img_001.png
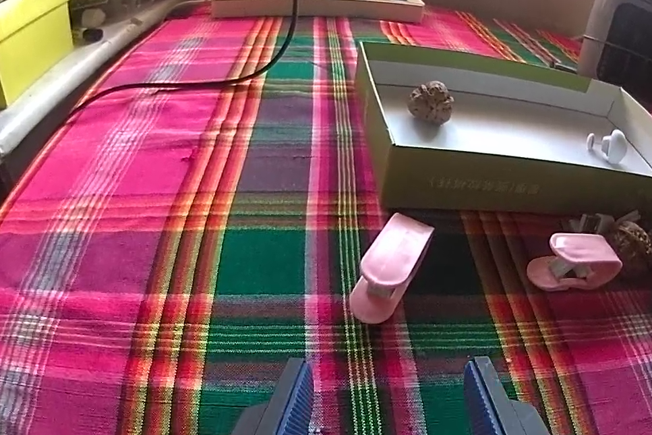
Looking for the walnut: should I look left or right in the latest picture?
right

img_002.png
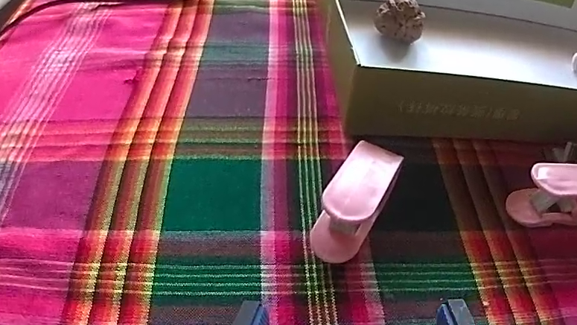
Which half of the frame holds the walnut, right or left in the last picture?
right

